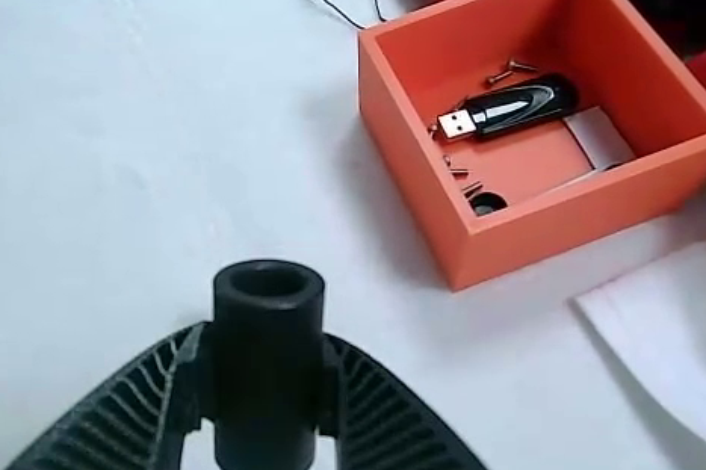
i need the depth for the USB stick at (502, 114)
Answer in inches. About 11.5 inches.
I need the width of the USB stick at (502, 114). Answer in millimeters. About 19 millimeters.
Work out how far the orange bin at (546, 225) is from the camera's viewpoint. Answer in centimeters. About 24.4 centimeters.
